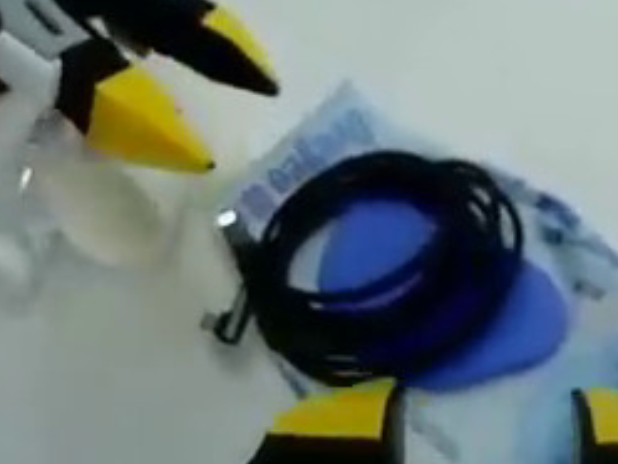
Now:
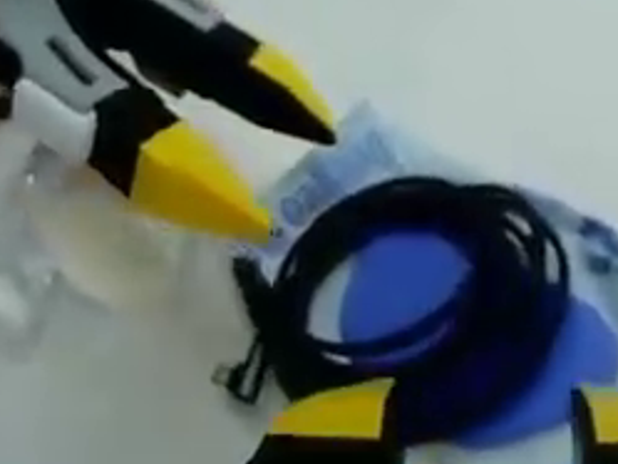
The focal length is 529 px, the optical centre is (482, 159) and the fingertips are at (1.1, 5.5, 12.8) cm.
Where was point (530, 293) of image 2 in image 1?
[488, 256]
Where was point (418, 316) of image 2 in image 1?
[388, 270]
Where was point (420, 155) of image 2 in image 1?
[397, 133]
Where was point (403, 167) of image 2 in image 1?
[379, 144]
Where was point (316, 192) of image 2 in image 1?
[300, 165]
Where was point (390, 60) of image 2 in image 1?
[374, 48]
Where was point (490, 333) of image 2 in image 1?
[451, 290]
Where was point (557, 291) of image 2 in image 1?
[511, 255]
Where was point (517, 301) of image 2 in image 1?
[476, 263]
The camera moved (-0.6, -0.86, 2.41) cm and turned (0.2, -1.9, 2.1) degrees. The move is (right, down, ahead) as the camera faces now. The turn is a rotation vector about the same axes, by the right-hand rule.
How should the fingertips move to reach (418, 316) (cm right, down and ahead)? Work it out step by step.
In image 1: (388, 270)
Lens distortion: small
Without the rotation = (388, 270) rotated by (-0.2, 1.9, -2.1) degrees = (410, 274)
Disparity in y = 274 − 316 = -42 px
Pixels from centre = 274 − 159 = 115 px
Depth = (focal length × move down − pixels from centre × move ahead) ÷ disparity = (529 × (-0.86) − 115 × 2.41) ÷ (-42) = (-454.94 − 277.15) ÷ (-42) = -732.09 ÷ (-42) = 17.4 cm
Right of the camera ≈ -2.2 cm
Down from the camera ≈ 5.4 cm
From the fingertips = (right, down, depth) − fingertips = (-2.2, 5.4, 17.4) − (1.1, 5.5, 12.8) = (-3.3, -0.1, 4.6) cm
Is that point where the fingertips would close? no
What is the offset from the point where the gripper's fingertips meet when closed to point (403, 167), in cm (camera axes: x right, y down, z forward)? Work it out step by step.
In image 1: (379, 144)
Lens distortion: small
Without the rotation = (379, 144) rotated by (-0.2, 1.9, -2.1) degrees = (397, 149)
Disparity in y = 149 − 167 = -18 px
Pixels from centre = 149 − 159 = -10 px
Depth = (focal length × move down − pixels from centre × move ahead) ÷ disparity = (529 × (-0.86) − (-10) × 2.41) ÷ (-18) = (-454.94 − (-24.1)) ÷ (-18) = -430.84 ÷ (-18) = 23.9 cm
Right of the camera = (x − centre x) × depth ÷ focal length = (403 − 482) × 23.9 ÷ 529 = -3.6 cm
Down from the camera = (y − centre y) × depth ÷ focal length = (167 − 159) × 23.9 ÷ 529 = 0.4 cm
From the fingertips = (right, down, depth) − fingertips = (-3.6, 0.4, 23.9) − (1.1, 5.5, 12.8) = (-4.7, -5.1, 11.1) cm
Is that point where the fingertips would close? no
